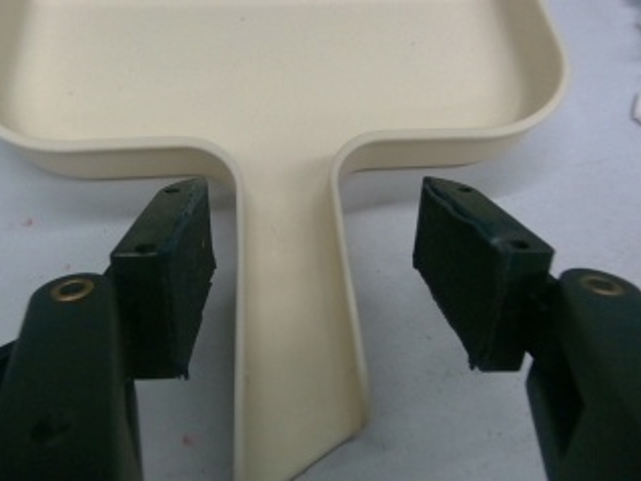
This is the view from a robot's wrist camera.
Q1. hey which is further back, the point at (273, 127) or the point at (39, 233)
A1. point at (273, 127)

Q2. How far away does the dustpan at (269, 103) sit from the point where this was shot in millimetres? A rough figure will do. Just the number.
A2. 141

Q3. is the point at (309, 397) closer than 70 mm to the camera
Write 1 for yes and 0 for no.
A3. 0

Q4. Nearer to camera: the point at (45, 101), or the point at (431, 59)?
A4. point at (45, 101)

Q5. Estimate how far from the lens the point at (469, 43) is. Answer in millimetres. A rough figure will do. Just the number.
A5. 159

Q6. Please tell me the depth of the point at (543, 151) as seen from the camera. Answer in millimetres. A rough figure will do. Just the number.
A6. 143

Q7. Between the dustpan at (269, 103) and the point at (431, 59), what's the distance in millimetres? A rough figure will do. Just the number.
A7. 60

